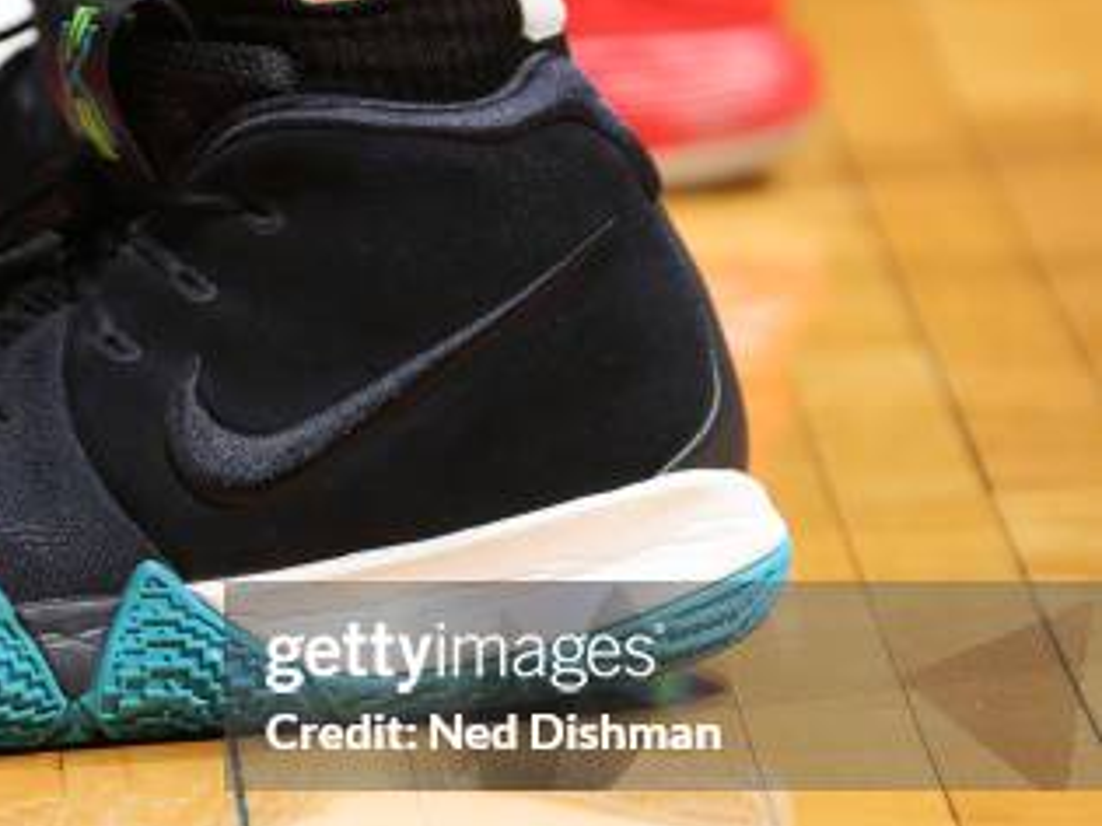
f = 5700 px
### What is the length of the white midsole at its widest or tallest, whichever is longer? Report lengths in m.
Approx. 0.121 meters.

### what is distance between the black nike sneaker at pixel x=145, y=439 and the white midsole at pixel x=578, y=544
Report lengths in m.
Approx. 0.091 meters.

